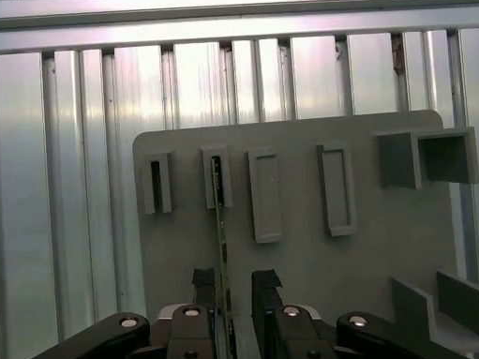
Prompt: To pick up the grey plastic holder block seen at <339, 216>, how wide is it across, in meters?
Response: 0.019

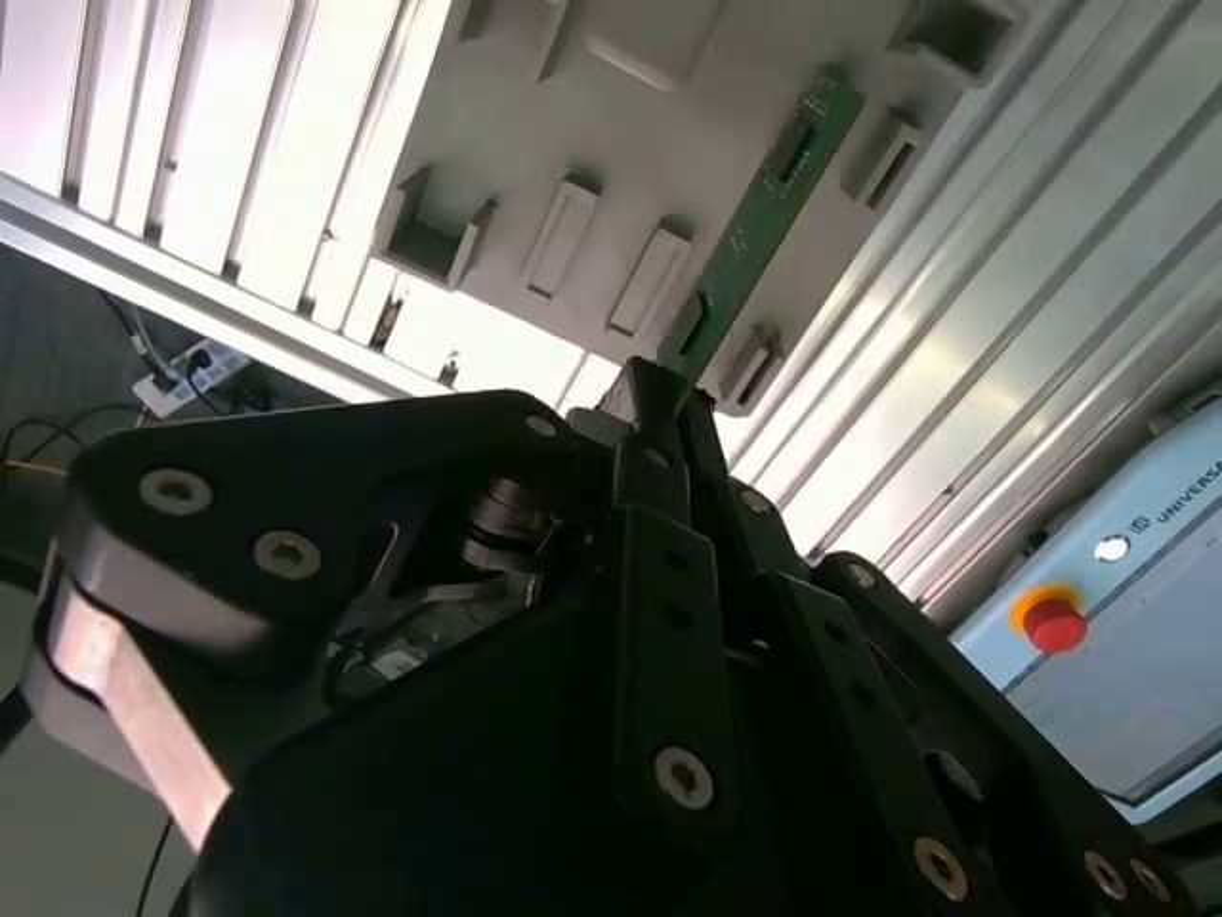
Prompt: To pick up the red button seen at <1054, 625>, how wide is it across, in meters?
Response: 0.029

